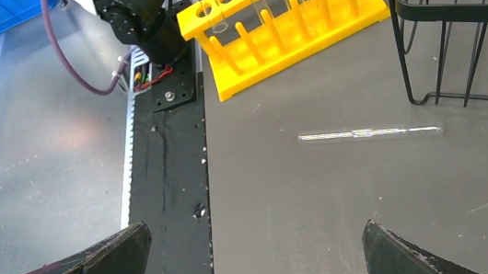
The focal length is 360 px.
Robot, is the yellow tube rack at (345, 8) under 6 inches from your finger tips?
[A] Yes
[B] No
[B]
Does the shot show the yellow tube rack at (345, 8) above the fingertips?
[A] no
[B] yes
[B]
